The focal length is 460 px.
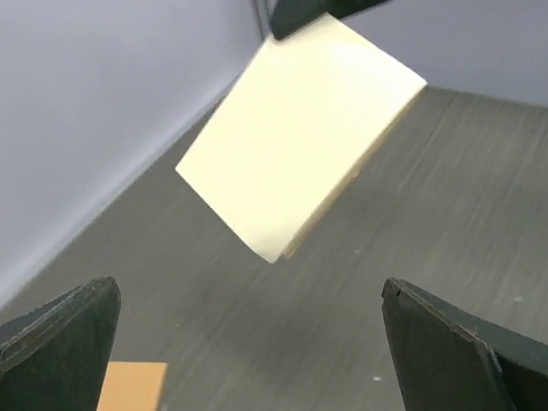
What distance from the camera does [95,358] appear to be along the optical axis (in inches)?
4.90

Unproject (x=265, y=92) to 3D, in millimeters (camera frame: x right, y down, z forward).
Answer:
(-5, -64, 266)

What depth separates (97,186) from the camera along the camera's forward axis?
0.768 metres

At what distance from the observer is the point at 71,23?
0.655 m

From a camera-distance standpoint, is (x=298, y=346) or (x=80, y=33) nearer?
(x=298, y=346)

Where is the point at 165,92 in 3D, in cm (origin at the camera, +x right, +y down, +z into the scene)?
(-19.6, -20.4, 83.5)

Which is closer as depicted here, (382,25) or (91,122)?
(91,122)

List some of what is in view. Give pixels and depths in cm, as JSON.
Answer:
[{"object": "letter", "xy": [300, 132], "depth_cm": 25.4}]

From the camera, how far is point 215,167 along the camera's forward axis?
0.274m

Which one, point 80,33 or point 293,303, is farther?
point 80,33

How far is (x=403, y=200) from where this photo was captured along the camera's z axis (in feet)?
2.092

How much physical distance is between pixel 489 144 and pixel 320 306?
35.9 cm

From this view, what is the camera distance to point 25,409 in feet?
0.280

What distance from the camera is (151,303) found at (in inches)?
23.42

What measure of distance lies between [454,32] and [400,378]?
2.472ft

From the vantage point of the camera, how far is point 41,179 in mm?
684

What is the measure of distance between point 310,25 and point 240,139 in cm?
7.4

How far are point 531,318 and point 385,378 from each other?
0.566ft
